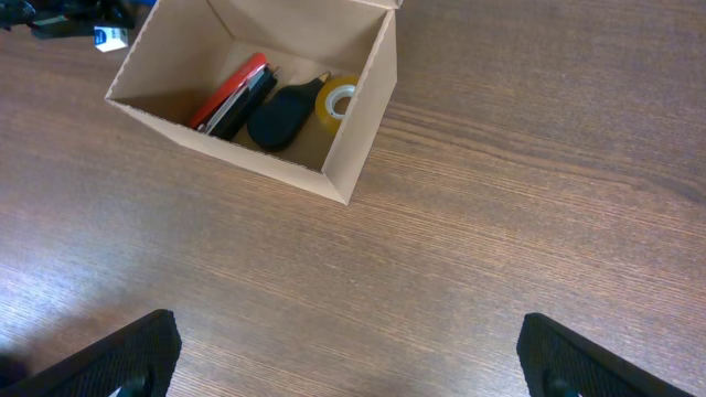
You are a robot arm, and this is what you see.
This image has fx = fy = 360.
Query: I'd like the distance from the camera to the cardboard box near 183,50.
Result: Approx. 32.8 centimeters.
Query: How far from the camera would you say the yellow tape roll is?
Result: Approx. 34.1 centimeters.
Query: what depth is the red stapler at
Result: Approx. 35.5 centimeters.
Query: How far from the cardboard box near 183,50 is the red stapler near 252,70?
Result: Approx. 6.3 centimeters.
